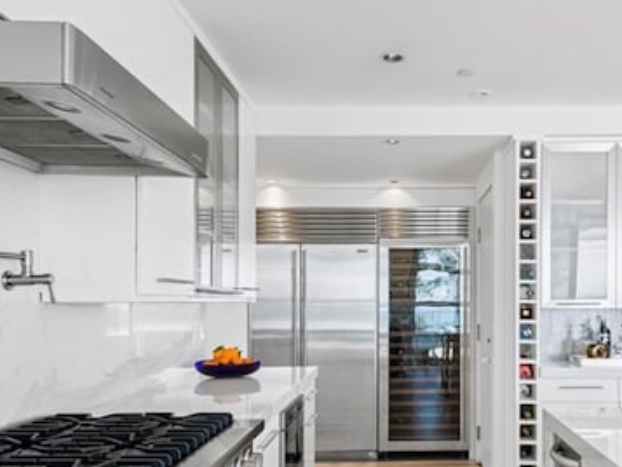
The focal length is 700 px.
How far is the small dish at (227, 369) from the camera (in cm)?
330.5
